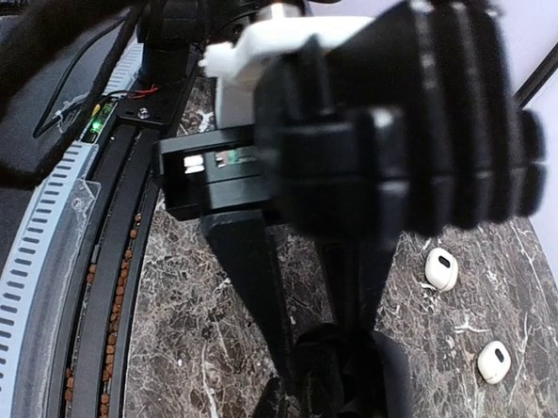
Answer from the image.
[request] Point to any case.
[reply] [353, 377]
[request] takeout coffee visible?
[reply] No.
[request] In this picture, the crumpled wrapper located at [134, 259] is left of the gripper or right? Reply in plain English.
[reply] I don't see the crumpled wrapper anywhere in the frame.
